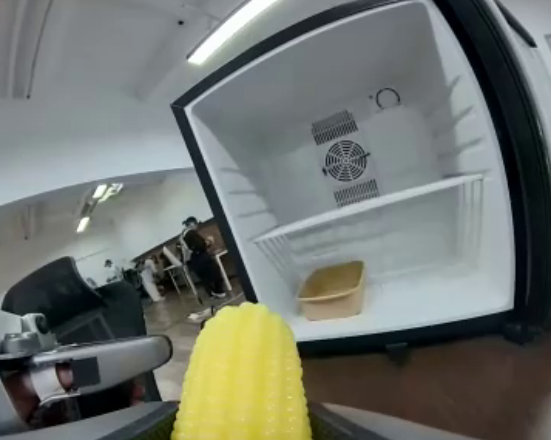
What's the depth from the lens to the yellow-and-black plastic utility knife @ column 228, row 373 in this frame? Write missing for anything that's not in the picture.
missing
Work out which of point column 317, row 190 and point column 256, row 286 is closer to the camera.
point column 256, row 286
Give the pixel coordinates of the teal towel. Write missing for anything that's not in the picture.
missing
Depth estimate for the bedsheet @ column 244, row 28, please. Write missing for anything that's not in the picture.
missing
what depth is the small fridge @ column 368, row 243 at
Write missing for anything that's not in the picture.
510 mm
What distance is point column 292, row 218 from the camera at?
549 mm
